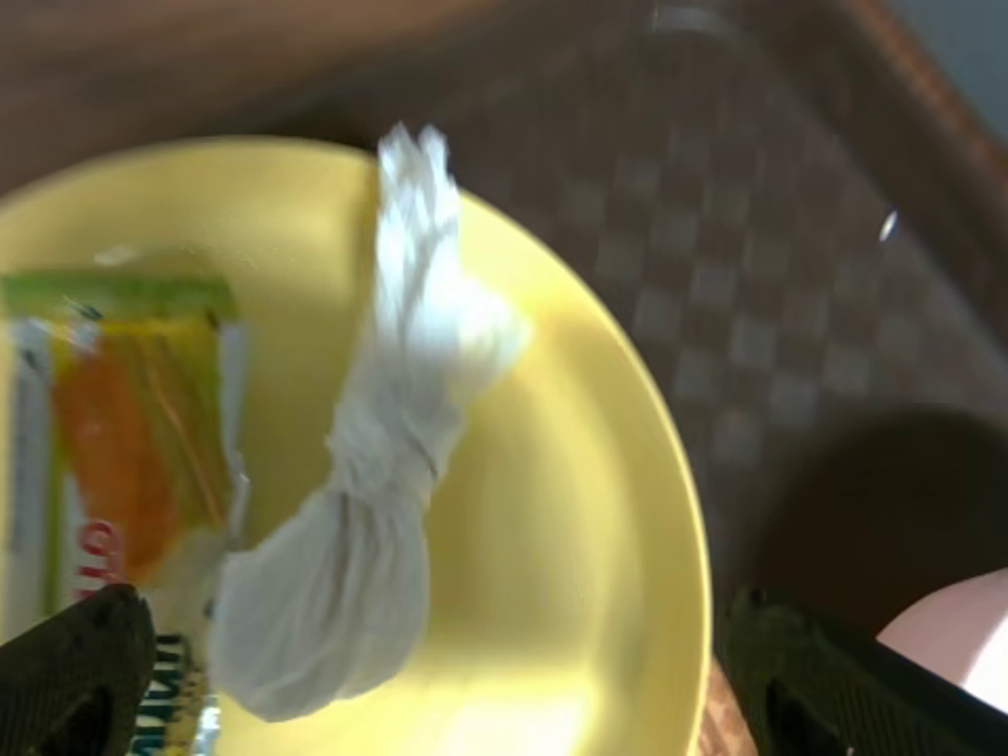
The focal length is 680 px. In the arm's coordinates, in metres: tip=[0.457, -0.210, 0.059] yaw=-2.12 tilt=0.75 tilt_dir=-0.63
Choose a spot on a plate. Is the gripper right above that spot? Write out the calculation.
Plate: at (559, 662)
Spot straight below the gripper: (415, 609)
Error right in the image ≈ 0.031 m
Error up in the image ≈ -0.011 m
Image right, in the arm's axes = (cos(yaw), sin(yaw)) = (cos(-2.12), sin(-2.12)) = (-0.522, -0.853)
Image up, in the arm's axes = (-sin(yaw), cos(yaw)) = (0.853, -0.522)
Move = error right · image right + error up · image up = 0.031 · (-0.522, -0.853) + (-0.011) · (0.853, -0.522) = (-0.026, -0.021) m
Goal = tip + move = (0.457, -0.210) + (-0.026, -0.021) = (0.431, -0.231) m
Distance to move = √((-0.026)² + (-0.021)²) = 0.033 m
Lined up (within 0.02 m)? 0.033 ≥ 0.02, so no
